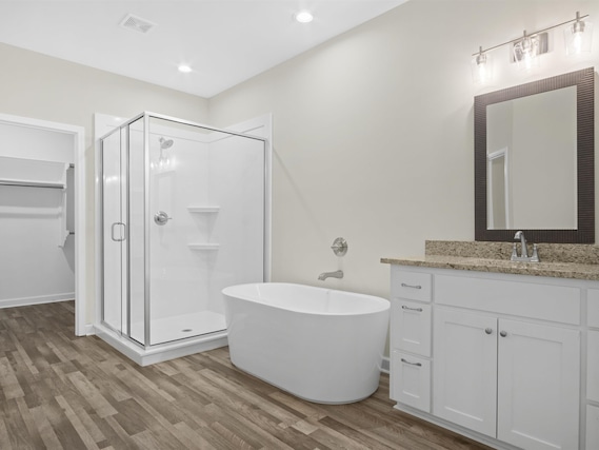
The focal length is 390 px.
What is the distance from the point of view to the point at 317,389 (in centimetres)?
242

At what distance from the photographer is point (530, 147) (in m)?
2.23

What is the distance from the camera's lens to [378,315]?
241 centimetres

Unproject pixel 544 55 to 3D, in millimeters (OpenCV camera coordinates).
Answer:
(1391, -960, 2196)

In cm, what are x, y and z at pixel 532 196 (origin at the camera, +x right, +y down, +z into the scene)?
(133, -16, 222)

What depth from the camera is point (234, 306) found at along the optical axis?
2.95 meters

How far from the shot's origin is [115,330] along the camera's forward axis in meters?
3.66

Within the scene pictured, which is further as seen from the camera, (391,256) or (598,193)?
(391,256)

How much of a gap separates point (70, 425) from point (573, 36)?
3435 millimetres

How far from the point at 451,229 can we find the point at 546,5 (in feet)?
4.51

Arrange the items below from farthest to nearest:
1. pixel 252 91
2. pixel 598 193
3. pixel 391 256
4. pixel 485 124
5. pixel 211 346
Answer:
1. pixel 252 91
2. pixel 211 346
3. pixel 391 256
4. pixel 485 124
5. pixel 598 193

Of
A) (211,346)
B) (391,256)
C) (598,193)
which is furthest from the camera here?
(211,346)

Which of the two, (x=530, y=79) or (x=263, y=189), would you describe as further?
(x=263, y=189)

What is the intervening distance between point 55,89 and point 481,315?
4.15m

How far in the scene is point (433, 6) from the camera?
270cm

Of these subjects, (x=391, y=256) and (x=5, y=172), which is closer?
(x=391, y=256)

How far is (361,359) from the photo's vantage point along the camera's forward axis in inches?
94.4

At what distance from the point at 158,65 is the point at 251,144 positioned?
4.03 ft

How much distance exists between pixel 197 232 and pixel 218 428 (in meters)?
1.95

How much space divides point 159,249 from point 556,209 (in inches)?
116

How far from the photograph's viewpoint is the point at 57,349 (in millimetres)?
3508

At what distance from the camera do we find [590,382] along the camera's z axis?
1.56 m

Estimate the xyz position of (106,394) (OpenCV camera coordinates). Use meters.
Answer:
(-1.26, 1.11, 2.57)
